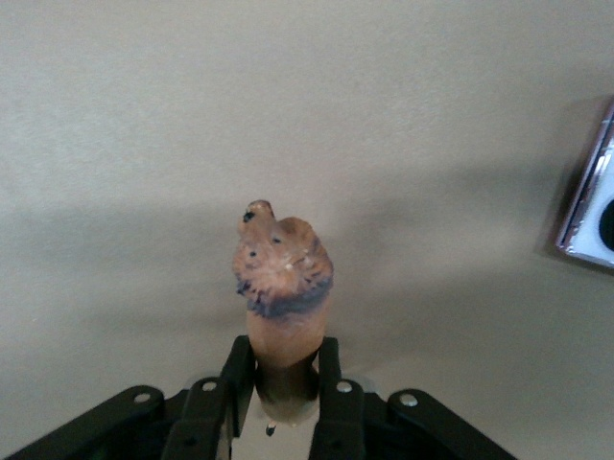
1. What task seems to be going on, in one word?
grasping
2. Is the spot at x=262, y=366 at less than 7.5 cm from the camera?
nope
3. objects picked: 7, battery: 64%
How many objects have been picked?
7 objects
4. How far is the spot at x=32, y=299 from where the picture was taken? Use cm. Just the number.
19.5
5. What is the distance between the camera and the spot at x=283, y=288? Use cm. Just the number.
10.9
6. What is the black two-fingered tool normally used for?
gripping and holding objects
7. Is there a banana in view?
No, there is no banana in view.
